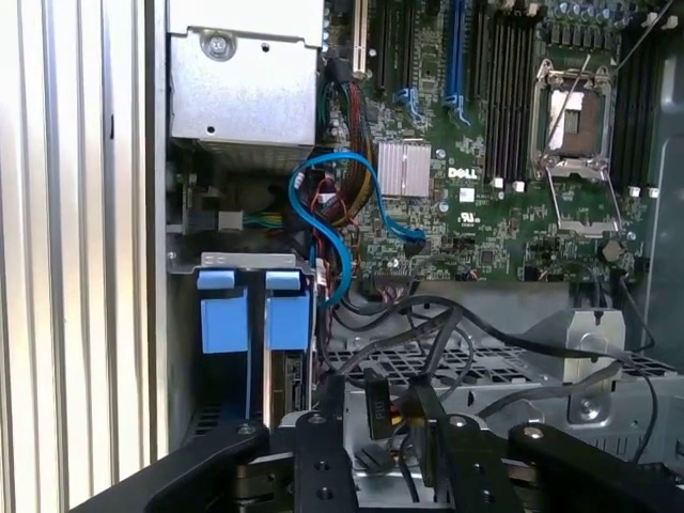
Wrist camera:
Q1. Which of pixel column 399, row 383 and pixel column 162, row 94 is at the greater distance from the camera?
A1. Pixel column 399, row 383 is farther.

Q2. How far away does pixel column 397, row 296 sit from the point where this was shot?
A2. Pixel column 397, row 296 sits about 35.5 cm away.

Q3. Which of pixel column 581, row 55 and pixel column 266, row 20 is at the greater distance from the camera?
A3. Pixel column 581, row 55 is further away.

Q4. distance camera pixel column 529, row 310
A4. About 40.0 cm from the camera.

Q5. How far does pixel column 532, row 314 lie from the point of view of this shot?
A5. Looks like 40.1 cm.

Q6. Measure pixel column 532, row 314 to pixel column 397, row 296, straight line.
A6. 14.5 cm

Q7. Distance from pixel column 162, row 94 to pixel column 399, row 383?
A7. About 23.1 cm apart.

